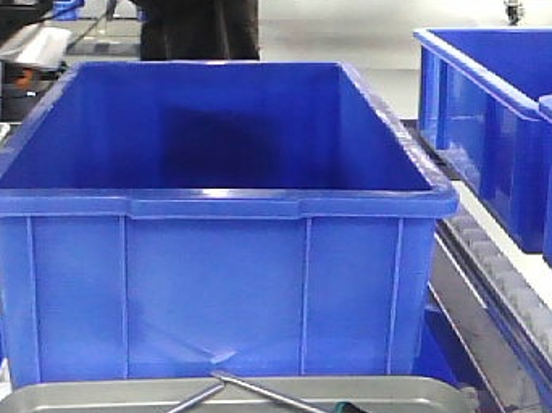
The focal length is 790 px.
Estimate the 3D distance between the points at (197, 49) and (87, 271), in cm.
113.2
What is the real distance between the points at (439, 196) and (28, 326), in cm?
32.2
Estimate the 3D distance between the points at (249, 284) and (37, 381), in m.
0.181
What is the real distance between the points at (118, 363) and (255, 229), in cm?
15.4
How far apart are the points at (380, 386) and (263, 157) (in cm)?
46.7
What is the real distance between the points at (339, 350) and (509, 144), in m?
0.387
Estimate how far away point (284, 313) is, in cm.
60.8
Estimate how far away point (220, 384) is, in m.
0.609
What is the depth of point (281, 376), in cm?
61.4
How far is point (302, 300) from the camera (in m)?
0.603
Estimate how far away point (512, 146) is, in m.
0.877
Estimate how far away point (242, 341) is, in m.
0.614
